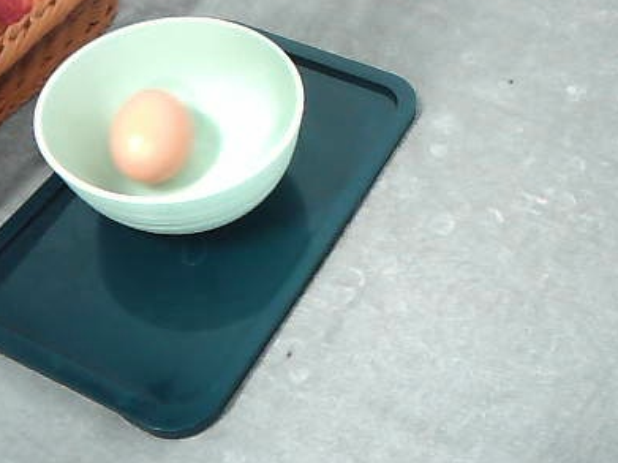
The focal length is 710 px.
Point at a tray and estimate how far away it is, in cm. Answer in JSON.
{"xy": [154, 324], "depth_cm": 36.2}
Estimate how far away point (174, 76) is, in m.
0.407
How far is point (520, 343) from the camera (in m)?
0.360
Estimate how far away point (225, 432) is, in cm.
33.6
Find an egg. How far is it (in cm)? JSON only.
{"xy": [150, 127], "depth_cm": 38.5}
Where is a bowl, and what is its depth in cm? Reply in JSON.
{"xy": [237, 84], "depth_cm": 40.4}
